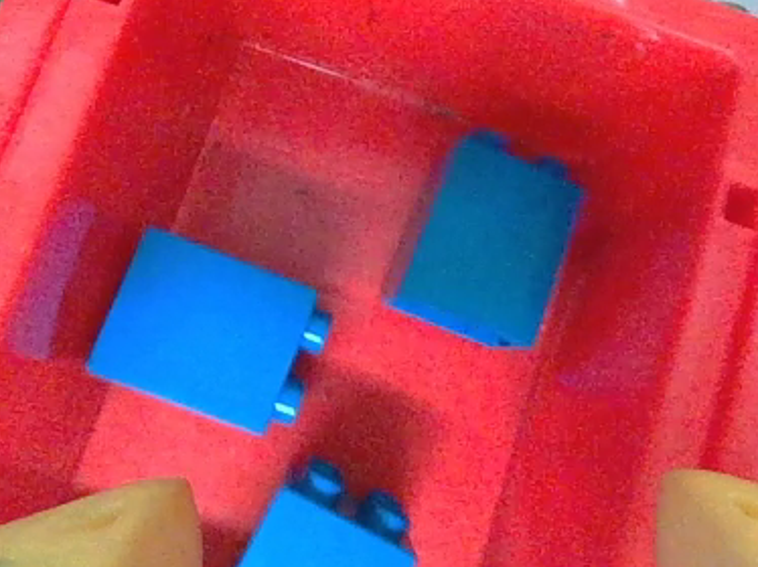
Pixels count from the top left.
### Reading the scene left to right like a line of text, which comes first, the dark blue lego near (203, 333) or the plain blue brick near (479, 278)?
(A) the dark blue lego
(B) the plain blue brick
(A) the dark blue lego

### For an arm entering from the left edge of the camera's view, which of the dark blue lego near (203, 333) or the plain blue brick near (479, 278) is first in line?
(A) the dark blue lego
(B) the plain blue brick
(A) the dark blue lego

